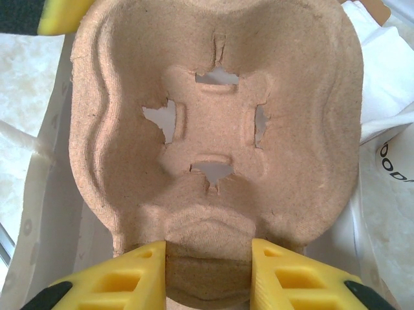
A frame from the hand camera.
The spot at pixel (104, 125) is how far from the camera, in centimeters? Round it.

Around 9 cm

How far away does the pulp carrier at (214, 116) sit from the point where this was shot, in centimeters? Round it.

Around 13 cm

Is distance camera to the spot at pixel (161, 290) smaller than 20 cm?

Yes

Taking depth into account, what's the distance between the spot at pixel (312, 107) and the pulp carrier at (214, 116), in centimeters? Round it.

Around 5 cm

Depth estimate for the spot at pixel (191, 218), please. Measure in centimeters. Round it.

Around 9 cm

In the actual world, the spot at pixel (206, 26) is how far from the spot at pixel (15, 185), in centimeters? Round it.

Around 38 cm

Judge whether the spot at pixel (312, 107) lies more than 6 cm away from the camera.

Yes

